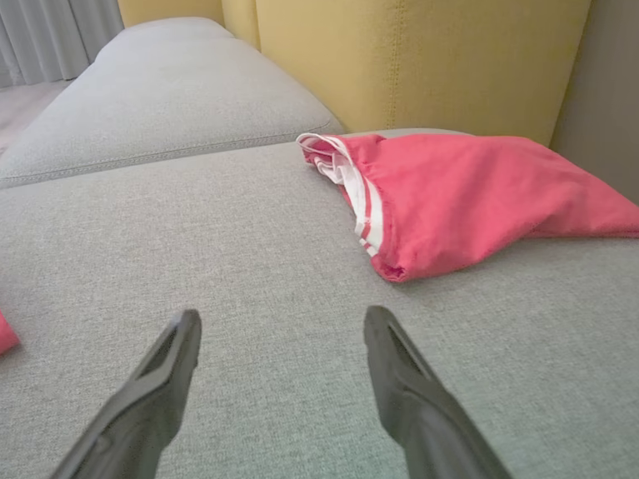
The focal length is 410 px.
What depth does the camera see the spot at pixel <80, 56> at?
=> Roughly 3193 mm.
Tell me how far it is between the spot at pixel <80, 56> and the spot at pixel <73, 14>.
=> I'd say 284 mm.
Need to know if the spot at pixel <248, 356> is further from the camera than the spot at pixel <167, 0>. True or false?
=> false
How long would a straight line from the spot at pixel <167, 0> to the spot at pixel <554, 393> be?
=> The distance is about 2902 mm.
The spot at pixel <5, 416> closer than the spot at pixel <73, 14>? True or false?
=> true
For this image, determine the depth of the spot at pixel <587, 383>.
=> Approximately 189 mm.
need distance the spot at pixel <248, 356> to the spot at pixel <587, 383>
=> Straight line: 155 mm.
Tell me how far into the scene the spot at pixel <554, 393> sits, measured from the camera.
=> Roughly 184 mm.
